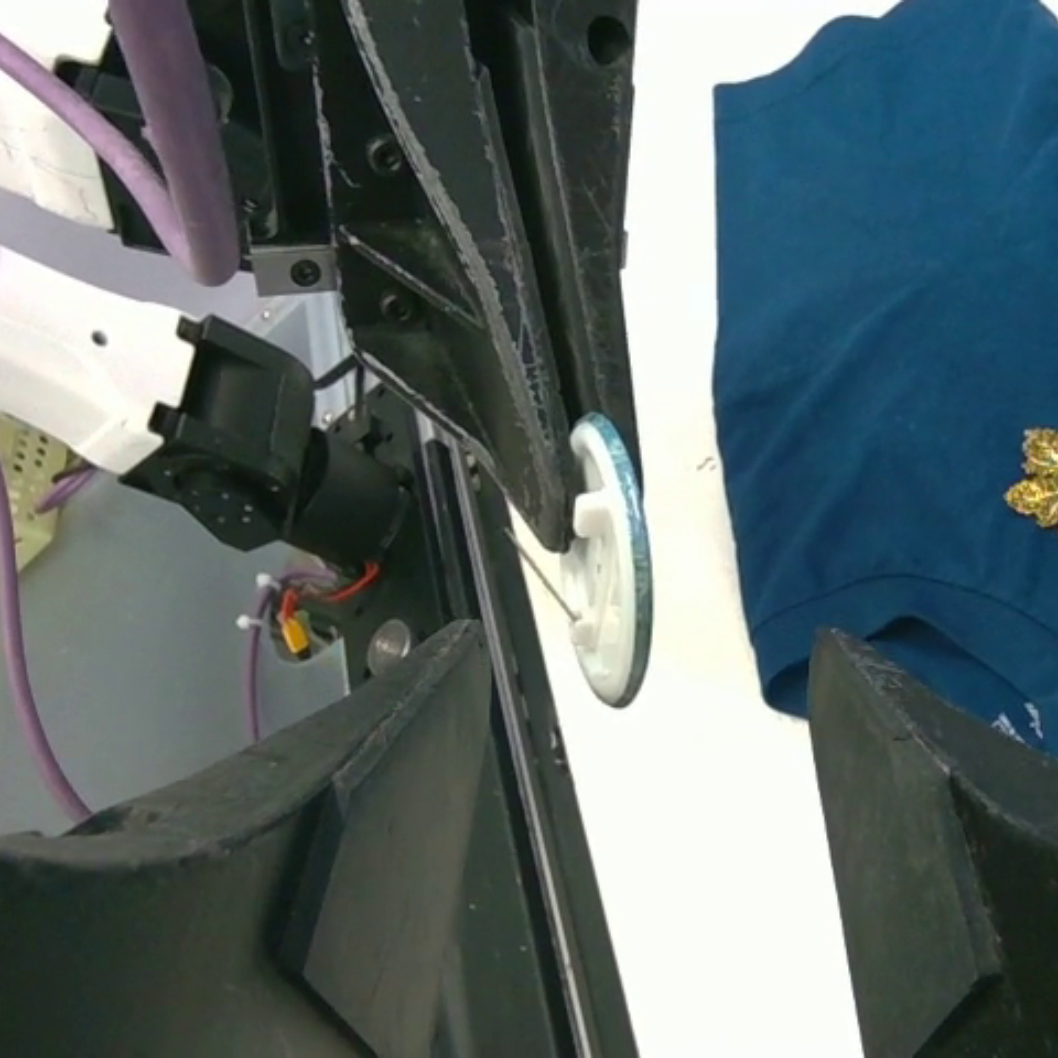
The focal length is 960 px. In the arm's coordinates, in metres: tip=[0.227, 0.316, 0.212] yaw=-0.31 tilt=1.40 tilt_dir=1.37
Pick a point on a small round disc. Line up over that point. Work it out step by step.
Small round disc: pixel (611, 556)
Going straight down, the gripper lands at: (645, 644)
Gap right in the picture ≈ 0.009 m, after correcting for the viewing angle (in raw pixels, the point is left of the landing spot)
Gap up in the picture ≈ 0.004 m
Picture right, in the arm's axes = (cos(yaw), sin(yaw)) = (cos(-0.31), sin(-0.31)) = (0.952, -0.305)
Picture up, in the arm's axes = (-sin(yaw), cos(yaw)) = (0.305, 0.952)
Move = gap right * picture right + gap up * picture up = 0.009 * (0.952, -0.305) + 0.004 * (0.305, 0.952) = (0.010, 0.001) m
New position = tip + move = (0.227, 0.316) + (0.010, 0.001) = (0.237, 0.317) m
Distance to move = sqrt(0.010^2 + 0.001^2) = 0.010 m
Lined up before moving (within 0.02 m)? 0.010 < 0.02, so yes
